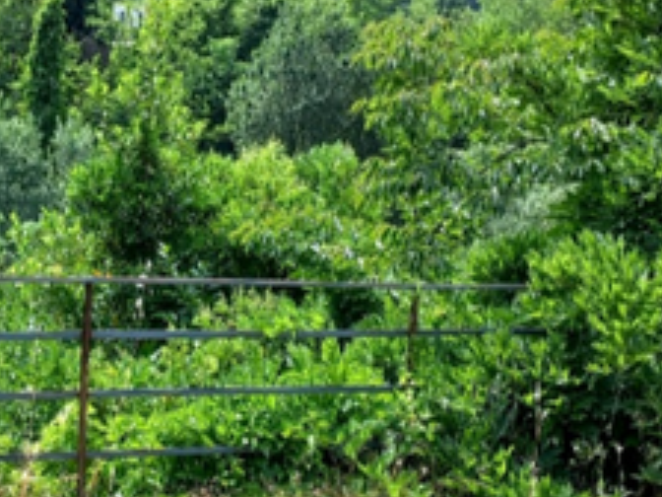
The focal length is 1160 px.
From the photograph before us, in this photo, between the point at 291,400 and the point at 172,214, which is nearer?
the point at 291,400

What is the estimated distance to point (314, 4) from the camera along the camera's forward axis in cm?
5036

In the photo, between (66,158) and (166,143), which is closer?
(166,143)

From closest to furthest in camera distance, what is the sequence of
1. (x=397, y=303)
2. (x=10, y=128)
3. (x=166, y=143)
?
(x=397, y=303), (x=166, y=143), (x=10, y=128)

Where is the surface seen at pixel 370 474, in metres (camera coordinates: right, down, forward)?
(0.20, 1.17, 6.07)

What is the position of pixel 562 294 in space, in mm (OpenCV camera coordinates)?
(1268, 262, 6713)

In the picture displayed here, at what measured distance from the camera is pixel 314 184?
13.8 metres

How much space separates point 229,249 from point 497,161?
2655 mm

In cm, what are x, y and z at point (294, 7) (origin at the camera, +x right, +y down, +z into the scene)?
(-152, -932, 4600)

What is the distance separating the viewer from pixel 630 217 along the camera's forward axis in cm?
763

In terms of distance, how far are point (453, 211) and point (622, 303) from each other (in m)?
2.25

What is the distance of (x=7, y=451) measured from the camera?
614 cm

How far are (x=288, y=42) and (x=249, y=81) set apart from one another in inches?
88.7

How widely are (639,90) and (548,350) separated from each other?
202 centimetres

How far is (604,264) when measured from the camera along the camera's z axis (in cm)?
660

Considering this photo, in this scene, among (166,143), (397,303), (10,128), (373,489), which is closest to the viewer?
(373,489)

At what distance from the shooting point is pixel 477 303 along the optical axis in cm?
771

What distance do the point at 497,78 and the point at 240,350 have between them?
249 cm

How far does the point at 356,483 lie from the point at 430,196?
2949 millimetres

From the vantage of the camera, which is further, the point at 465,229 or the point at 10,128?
the point at 10,128

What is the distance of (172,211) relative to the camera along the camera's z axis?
9762 mm

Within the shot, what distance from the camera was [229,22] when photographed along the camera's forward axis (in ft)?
194

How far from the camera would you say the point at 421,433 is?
628cm
